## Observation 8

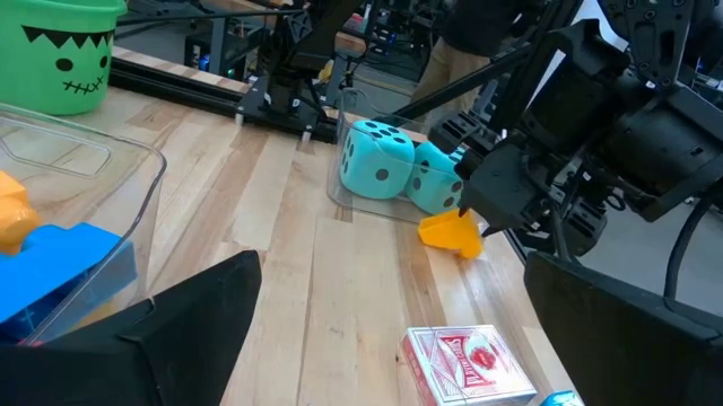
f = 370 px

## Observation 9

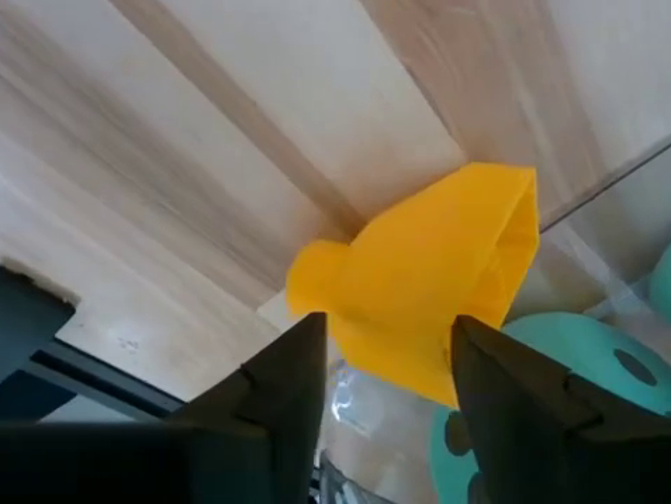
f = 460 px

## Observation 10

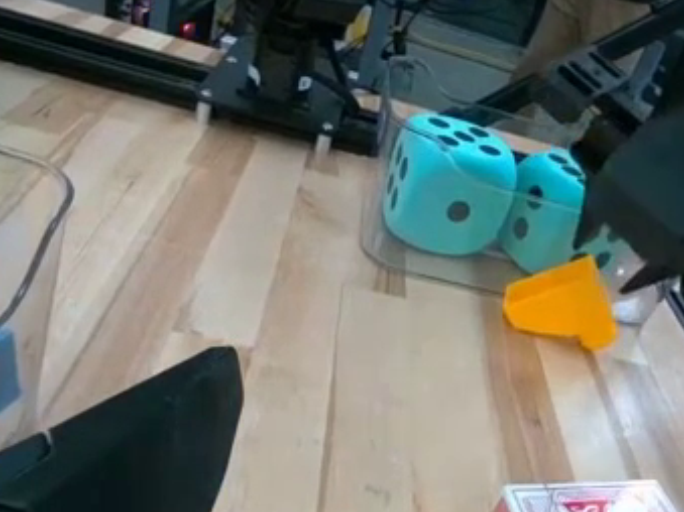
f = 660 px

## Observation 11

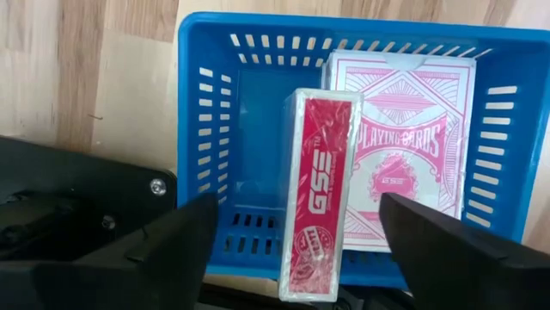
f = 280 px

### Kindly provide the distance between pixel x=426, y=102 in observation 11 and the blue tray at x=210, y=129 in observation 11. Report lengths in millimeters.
about 104 millimetres

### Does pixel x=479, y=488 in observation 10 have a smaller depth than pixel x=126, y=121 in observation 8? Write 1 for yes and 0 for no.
1

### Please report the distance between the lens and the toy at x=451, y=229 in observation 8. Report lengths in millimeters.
about 433 millimetres

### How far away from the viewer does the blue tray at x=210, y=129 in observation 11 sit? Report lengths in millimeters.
about 142 millimetres

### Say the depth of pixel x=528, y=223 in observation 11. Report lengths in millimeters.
about 190 millimetres

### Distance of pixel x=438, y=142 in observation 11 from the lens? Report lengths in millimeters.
about 128 millimetres

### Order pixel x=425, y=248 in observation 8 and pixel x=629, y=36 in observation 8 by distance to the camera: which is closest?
pixel x=629, y=36 in observation 8

